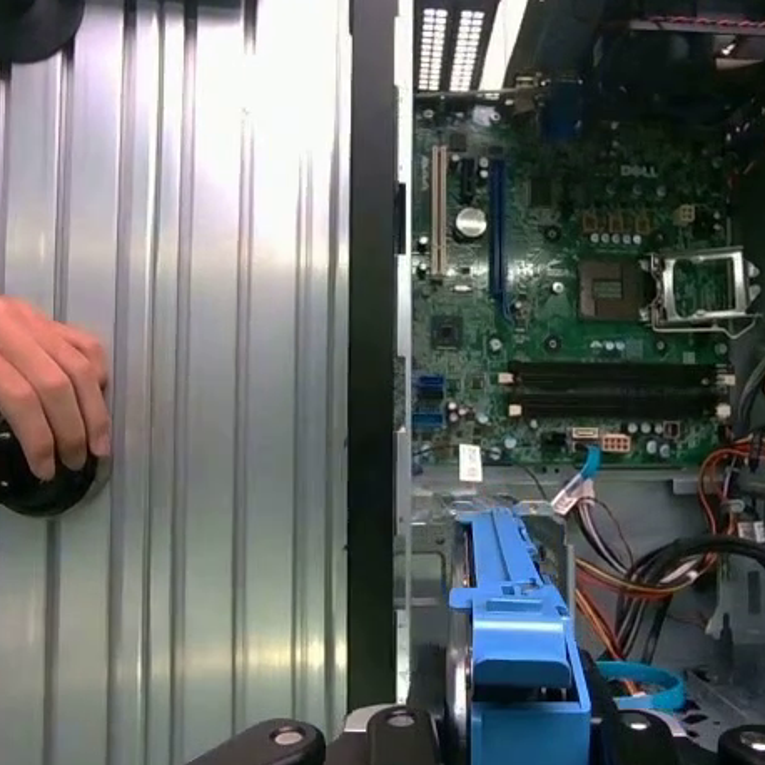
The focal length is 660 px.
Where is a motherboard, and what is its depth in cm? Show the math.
Pixel: (543, 358)
Opposite edges: (571, 136), (571, 461)
Size in pixels = 461 - 136 = 325 px
Actual size ≈ 22.4 cm
Distance from the camera = focal length · actual size / size in pixels = 660 · 22.4 / 325 = 45.5 cm
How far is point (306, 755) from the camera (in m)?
0.101
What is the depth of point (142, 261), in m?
0.442
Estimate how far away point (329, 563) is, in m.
0.447
